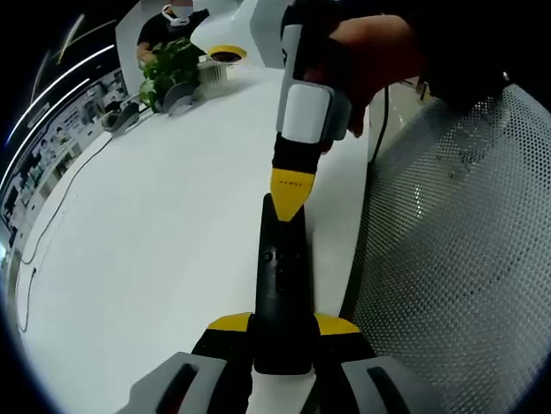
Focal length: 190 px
- Depth reading at the black remote seen at x=281, y=277, in meters?
- 0.115 meters.
- how far away is the spot at x=283, y=138 from the camera in this shot
Report lengths in meters.
- 0.097 meters.
- what is distance of the white bench seen at x=151, y=259 to the camera
Report lengths in meters.
- 0.153 meters.
- Which is nearer to the camera, would you say: the spot at x=153, y=240 or the spot at x=248, y=113?
- The spot at x=153, y=240.
- Which is the far one, the spot at x=345, y=124 or the spot at x=315, y=269?
- The spot at x=315, y=269.
- Quick one: depth of the spot at x=288, y=73, in meters?
- 0.075 meters.
- How far from the black remote seen at x=281, y=277 is the white bench seen at x=151, y=259, in meters?
- 0.134 meters.
